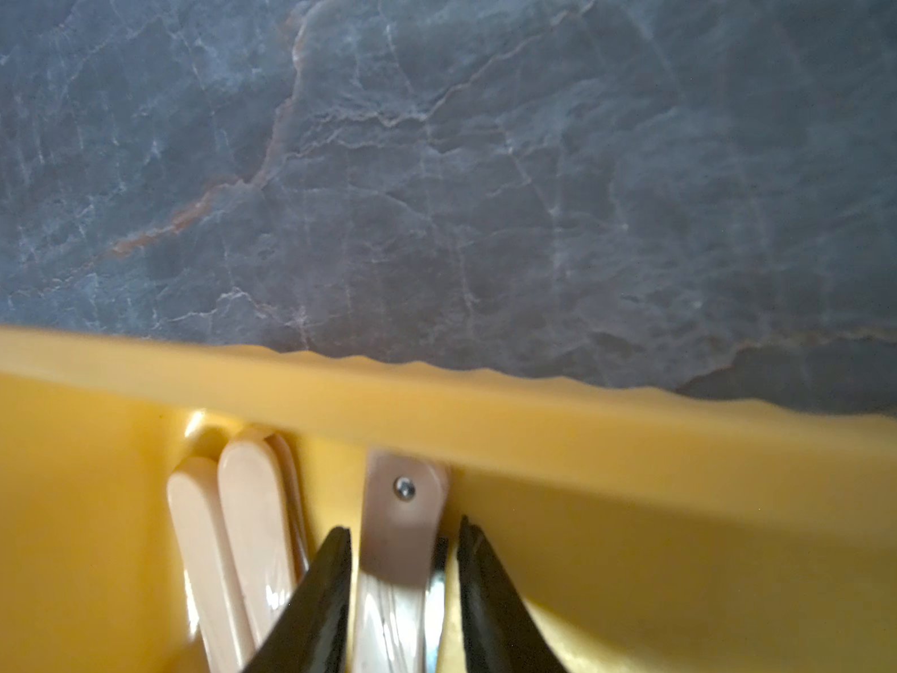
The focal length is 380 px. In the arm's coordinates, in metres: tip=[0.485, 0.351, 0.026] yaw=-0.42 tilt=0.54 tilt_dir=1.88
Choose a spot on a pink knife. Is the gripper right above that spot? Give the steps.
Pink knife: pixel (396, 567)
Going straight down, the gripper lands at: (401, 553)
Offset right in the image ~ 0.002 m
Offset up in the image ~ 0.001 m
Image right, in the arm's axes = (cos(yaw), sin(yaw)) = (cos(-0.42), sin(-0.42)) = (0.913, -0.408)
Image up, in the arm's axes = (-sin(yaw), cos(yaw)) = (0.408, 0.913)
Move = offset right * image right + offset up * image up = 0.002 * (0.913, -0.408) + 0.001 * (0.408, 0.913) = (0.002, 0.000) m
Target = tip + move = (0.485, 0.351) + (0.002, 0.000) = (0.487, 0.351) m
Distance to move = sqrt(0.002**2 + 0.000**2) = 0.002 m
Lined up (within 0.02 m)? 0.002 < 0.02, so yes
